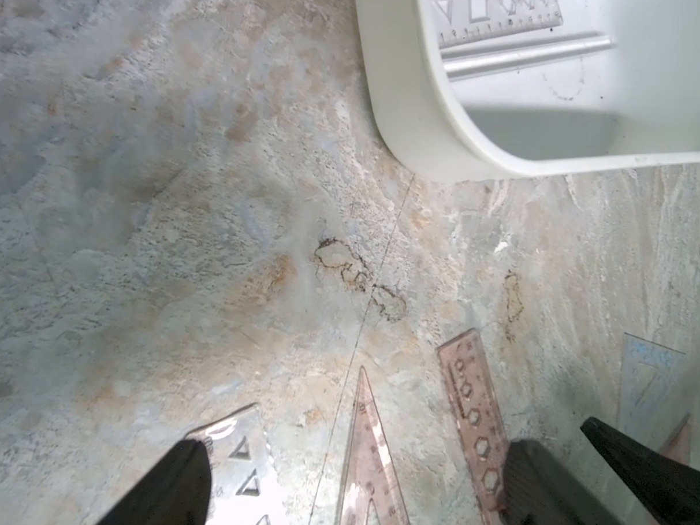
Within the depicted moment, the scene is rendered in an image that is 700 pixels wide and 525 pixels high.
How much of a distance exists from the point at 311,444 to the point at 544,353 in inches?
6.13

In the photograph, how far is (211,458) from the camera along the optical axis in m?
0.16

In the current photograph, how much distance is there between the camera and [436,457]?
0.20 m

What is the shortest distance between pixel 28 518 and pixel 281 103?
6.65 inches

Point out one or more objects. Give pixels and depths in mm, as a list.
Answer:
- pale blue set square [645,353]: 291 mm

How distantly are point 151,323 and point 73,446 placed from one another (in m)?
0.04

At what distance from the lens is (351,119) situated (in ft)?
0.62

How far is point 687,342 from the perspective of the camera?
1.049ft

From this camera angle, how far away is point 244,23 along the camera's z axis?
6.64 inches

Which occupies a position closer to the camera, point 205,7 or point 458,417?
point 205,7

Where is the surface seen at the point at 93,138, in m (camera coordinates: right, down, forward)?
(-0.095, -0.043, 0.143)

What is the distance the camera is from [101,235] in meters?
0.14

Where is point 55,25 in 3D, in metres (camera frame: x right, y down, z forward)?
(-0.107, -0.081, 0.139)

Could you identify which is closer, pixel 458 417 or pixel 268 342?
pixel 268 342

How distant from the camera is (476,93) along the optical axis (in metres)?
0.23

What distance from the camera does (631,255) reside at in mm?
290

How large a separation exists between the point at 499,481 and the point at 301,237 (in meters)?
0.17

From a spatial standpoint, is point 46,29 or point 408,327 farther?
point 408,327
